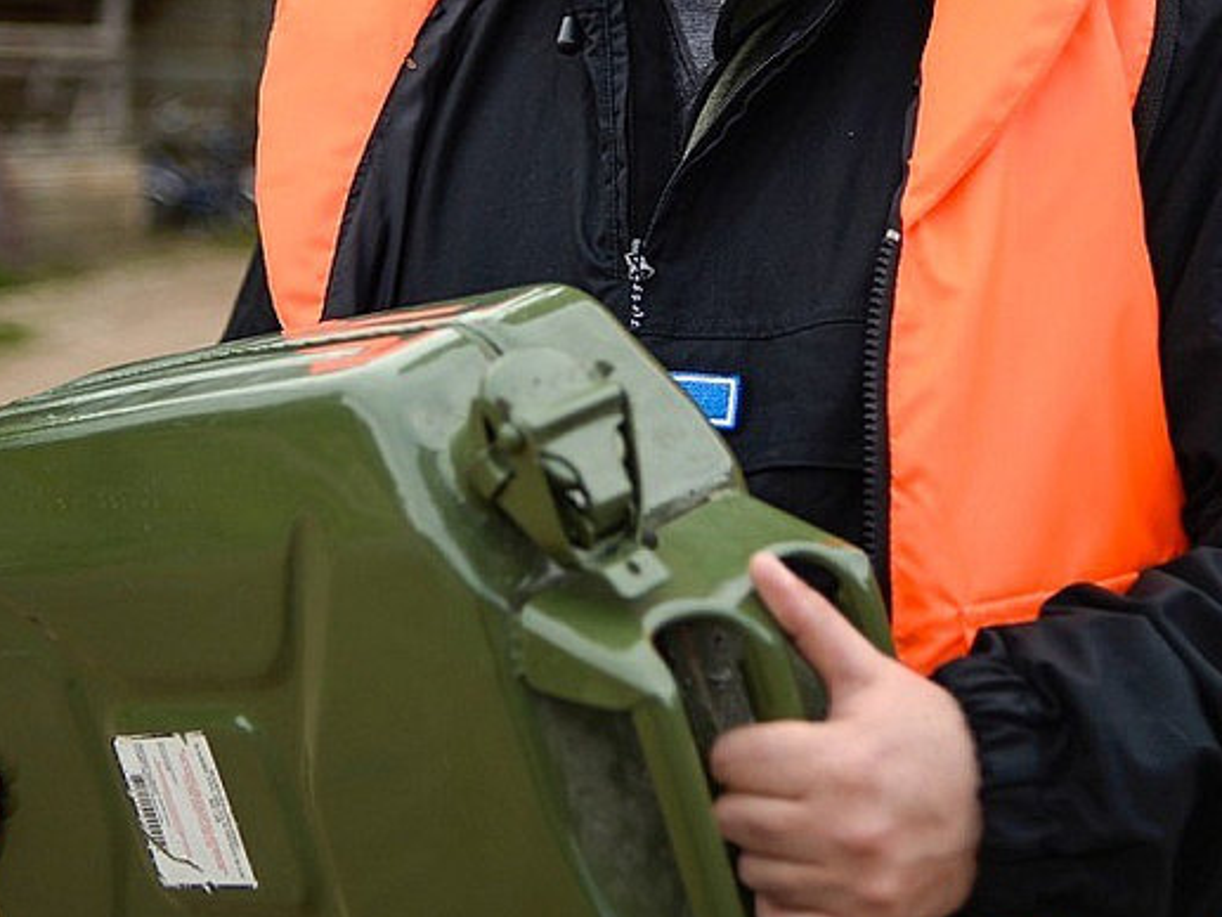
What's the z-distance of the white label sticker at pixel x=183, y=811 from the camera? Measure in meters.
Estimated at 1.298m.
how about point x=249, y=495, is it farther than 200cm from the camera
No
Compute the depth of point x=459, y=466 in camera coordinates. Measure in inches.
Approximately 46.1in.
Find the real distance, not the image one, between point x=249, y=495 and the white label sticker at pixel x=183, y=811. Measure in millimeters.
160mm
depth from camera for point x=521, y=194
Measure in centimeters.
About 148.3cm.
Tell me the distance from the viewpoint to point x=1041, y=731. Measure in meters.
About 1.231m.
